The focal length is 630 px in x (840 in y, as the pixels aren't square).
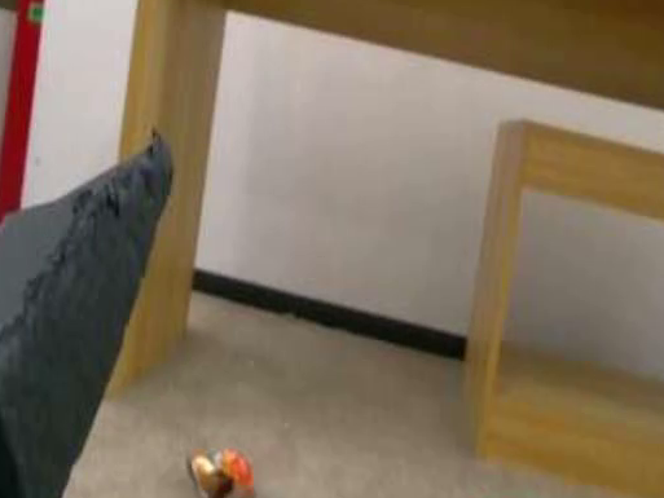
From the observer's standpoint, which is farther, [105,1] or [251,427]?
[105,1]

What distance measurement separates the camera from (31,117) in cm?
172.6

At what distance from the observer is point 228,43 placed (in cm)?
164.8

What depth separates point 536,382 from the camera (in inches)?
49.98

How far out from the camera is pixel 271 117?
164.7 centimetres

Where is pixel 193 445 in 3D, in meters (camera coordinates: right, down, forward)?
(-0.212, 0.225, 1.019)

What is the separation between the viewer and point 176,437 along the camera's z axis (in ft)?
3.363

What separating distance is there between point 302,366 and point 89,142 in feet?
2.532

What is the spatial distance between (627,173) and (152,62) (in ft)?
2.730

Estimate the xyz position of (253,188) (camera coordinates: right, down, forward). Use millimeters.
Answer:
(-204, -125, 1664)

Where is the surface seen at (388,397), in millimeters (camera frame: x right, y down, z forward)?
(120, 225, 1313)

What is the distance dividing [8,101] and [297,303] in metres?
0.978

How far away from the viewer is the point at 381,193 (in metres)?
1.625

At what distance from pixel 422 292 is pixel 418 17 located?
0.571 m

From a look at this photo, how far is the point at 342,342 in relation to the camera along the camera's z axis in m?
1.565

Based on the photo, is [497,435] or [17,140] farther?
[17,140]

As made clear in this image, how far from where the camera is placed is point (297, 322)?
5.294 feet

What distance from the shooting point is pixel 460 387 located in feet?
4.747

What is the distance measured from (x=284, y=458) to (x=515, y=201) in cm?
51.9

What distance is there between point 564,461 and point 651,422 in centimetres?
20.0

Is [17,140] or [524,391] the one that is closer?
[524,391]

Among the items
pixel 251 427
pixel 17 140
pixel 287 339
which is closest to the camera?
pixel 251 427

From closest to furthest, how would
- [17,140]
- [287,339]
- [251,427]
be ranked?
[251,427] < [287,339] < [17,140]
